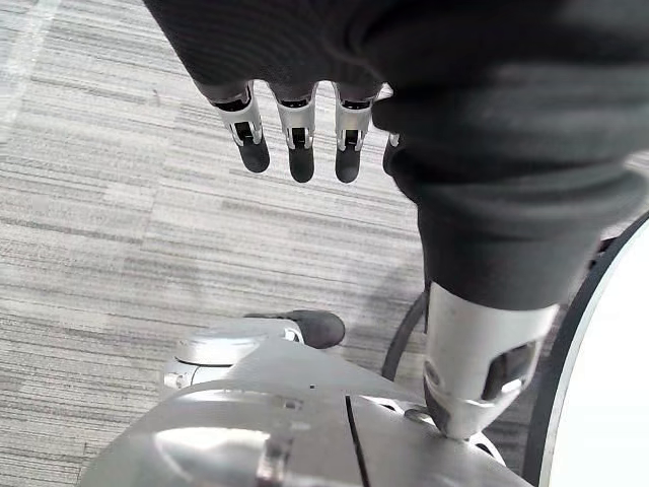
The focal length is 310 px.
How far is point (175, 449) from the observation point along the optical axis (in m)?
0.08

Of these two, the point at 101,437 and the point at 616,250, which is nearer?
the point at 616,250

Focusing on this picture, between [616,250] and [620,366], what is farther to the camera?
[616,250]

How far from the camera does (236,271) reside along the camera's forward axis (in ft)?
1.85

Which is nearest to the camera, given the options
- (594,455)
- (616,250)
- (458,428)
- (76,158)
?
(458,428)

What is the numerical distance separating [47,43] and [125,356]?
0.63m

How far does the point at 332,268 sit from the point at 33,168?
566 millimetres

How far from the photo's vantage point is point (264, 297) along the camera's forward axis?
56.2 cm

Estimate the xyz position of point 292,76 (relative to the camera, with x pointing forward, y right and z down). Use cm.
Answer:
(8.7, -1.1, -5.0)

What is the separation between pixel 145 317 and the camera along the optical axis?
530 mm

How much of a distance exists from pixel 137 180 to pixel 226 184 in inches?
6.24

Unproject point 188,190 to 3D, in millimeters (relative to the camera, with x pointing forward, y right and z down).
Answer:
(579, -273, -119)

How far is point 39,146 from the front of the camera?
556 millimetres

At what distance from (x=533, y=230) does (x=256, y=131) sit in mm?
143

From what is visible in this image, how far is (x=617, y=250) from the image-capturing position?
0.35 meters

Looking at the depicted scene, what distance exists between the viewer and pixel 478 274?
2.37 inches

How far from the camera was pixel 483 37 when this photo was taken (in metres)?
0.04

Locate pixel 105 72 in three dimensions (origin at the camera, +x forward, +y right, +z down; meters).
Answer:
(0.599, -0.443, -0.353)

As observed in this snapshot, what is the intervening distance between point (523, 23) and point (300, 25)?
44 millimetres

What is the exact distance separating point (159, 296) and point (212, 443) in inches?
21.10

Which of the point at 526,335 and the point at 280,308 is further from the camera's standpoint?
the point at 280,308

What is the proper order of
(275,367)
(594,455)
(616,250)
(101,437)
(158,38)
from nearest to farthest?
(275,367)
(594,455)
(616,250)
(101,437)
(158,38)

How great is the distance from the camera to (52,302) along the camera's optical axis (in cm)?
51.5
